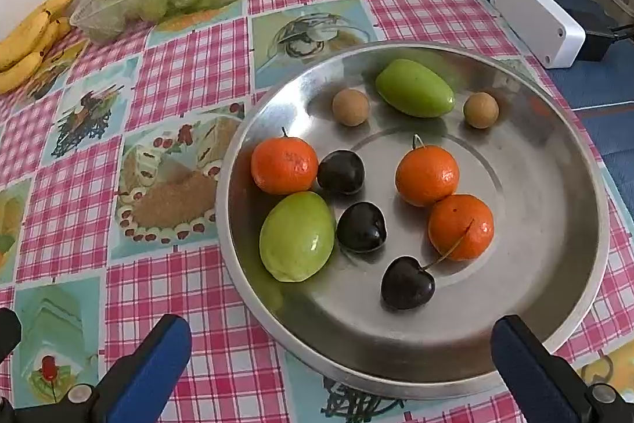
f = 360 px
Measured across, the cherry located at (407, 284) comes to 2.9 centimetres.
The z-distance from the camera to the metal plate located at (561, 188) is 19.7 centimetres.
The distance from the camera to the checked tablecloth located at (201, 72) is 29.0 centimetres.
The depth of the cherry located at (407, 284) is 17.4 centimetres.
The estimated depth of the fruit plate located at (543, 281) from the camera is 18.0 centimetres.
